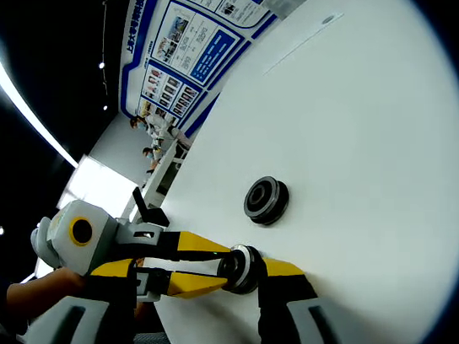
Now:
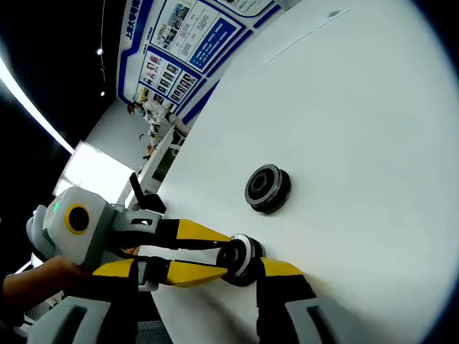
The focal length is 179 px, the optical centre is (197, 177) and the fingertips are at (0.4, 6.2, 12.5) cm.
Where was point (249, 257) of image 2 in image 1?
[248, 267]
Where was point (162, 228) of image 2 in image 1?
[163, 240]
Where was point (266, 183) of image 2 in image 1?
[264, 195]
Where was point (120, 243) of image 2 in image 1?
[123, 255]
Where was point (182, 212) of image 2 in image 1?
[184, 226]
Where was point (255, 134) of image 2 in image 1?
[253, 146]
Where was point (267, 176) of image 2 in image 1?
[264, 188]
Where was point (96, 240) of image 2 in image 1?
[99, 252]
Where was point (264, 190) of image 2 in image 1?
[262, 202]
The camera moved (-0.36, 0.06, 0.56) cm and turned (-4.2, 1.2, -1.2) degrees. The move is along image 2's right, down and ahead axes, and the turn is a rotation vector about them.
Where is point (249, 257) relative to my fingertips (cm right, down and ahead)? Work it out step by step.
Match in image 1: (248, 267)
Lens distortion: too large to triangulate
Depth ≈ 11.7 cm
Right of the camera ≈ 3.7 cm
Down from the camera ≈ 5.8 cm
From the fingertips = (right, down, depth) − fingertips = (3.7, 5.8, 11.7) − (0.4, 6.2, 12.5) = (3.3, -0.4, -0.8) cm
Between the fingers? maybe
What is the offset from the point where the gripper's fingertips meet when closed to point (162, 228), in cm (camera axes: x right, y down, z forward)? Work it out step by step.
Match in image 1: (163, 240)
Lens distortion: small
Corrected for the turn = (163, 240) rotated by (4.2, -1.2, 1.2) degrees = (159, 225)
Shift in x = 159 − 162 = -3 px, too small to triangulate
Depth ≈ 15.8 cm
Right of the camera = (x − centre x) × depth ÷ focal length = (162 − 197) × 15.8 ÷ 179 = -3.1 cm
Down from the camera = (y − centre y) × depth ÷ focal length = (228 − 177) × 15.8 ÷ 179 = 4.5 cm
From the fingertips = (right, down, depth) − fingertips = (-3.1, 4.5, 15.8) − (0.4, 6.2, 12.5) = (-3.5, -1.7, 3.3) cm
Between the fingers? no
